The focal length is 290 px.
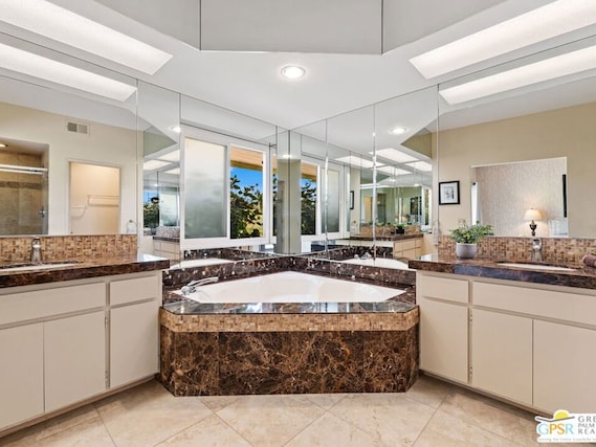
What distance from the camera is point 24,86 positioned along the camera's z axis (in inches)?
78.7

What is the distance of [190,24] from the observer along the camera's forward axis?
185 cm

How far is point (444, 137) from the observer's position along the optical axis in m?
2.52

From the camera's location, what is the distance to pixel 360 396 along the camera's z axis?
194cm

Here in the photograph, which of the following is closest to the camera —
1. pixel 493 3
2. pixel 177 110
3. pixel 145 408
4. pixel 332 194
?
pixel 493 3

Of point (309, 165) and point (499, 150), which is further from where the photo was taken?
point (309, 165)

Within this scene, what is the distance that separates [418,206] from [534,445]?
1.73 m

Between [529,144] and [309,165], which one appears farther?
[309,165]

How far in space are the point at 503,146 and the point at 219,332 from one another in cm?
251

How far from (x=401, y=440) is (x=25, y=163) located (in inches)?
115

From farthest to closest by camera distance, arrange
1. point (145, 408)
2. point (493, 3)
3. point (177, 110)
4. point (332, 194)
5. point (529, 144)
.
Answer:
1. point (332, 194)
2. point (177, 110)
3. point (529, 144)
4. point (145, 408)
5. point (493, 3)

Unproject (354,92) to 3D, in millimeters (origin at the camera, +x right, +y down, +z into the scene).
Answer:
(487, -1131, 2535)

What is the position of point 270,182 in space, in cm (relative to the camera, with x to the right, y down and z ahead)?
(-33, -49, 355)

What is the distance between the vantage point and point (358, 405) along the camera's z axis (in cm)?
185

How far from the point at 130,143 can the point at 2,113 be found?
0.76 metres

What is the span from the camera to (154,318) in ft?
6.74

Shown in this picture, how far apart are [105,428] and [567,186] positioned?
3331 mm

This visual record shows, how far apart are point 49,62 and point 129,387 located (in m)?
2.36

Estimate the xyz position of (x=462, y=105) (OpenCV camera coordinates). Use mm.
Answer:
(1357, -976, 2427)

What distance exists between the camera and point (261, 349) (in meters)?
1.91

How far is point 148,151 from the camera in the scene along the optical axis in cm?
253

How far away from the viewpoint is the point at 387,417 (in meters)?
1.76

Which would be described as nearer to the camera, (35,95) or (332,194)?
(35,95)
